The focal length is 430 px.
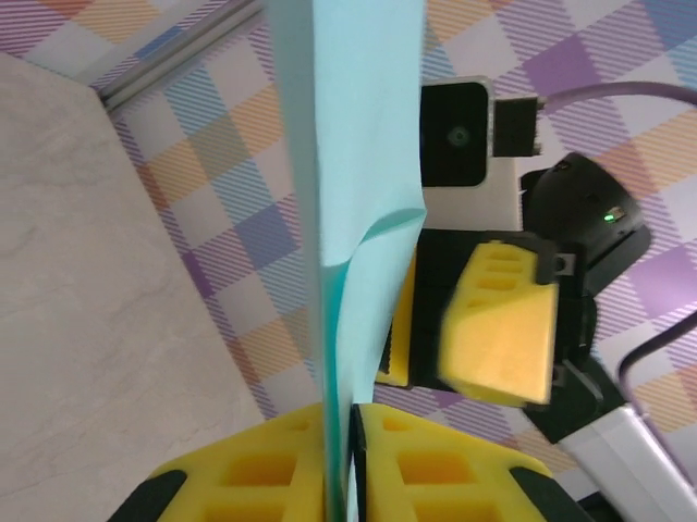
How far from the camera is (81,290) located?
0.46m

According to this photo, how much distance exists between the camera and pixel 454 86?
6.58 inches

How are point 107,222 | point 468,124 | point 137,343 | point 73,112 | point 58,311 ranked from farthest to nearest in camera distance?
point 73,112
point 107,222
point 137,343
point 58,311
point 468,124

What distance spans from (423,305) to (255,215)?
596 mm

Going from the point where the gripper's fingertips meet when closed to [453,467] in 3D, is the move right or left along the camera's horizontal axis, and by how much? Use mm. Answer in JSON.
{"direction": "right", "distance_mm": 17}

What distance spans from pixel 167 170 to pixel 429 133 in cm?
68.1

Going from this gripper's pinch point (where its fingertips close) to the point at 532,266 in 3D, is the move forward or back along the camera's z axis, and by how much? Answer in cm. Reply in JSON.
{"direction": "forward", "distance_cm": 4.0}

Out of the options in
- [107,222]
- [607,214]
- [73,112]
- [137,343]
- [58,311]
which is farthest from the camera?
[73,112]

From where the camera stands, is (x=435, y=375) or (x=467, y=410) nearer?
(x=435, y=375)

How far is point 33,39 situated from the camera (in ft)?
1.80

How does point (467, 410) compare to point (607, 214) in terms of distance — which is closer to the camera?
point (607, 214)

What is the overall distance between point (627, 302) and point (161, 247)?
700 millimetres

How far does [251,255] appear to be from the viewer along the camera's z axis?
29.40 inches

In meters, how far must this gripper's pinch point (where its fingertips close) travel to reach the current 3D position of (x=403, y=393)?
0.64

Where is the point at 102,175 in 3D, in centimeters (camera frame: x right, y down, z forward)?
(-33.6, -12.2, 59.5)

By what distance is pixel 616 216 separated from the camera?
228mm

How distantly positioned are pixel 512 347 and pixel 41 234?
499mm

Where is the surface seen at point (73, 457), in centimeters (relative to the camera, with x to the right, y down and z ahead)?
(-23.4, 17.0, 36.8)

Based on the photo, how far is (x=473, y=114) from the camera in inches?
6.67

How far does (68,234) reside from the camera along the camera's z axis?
0.48 meters

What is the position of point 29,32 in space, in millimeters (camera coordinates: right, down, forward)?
(-394, -291, 535)

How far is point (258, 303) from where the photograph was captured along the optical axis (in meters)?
0.75

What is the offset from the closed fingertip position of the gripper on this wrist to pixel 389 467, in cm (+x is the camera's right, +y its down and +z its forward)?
(0.6, -0.5, -3.0)

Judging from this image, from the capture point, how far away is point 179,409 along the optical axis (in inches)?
20.30

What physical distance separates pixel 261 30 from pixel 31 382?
61.4cm

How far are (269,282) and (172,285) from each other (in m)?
0.17

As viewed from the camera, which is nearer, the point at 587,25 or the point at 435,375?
the point at 435,375
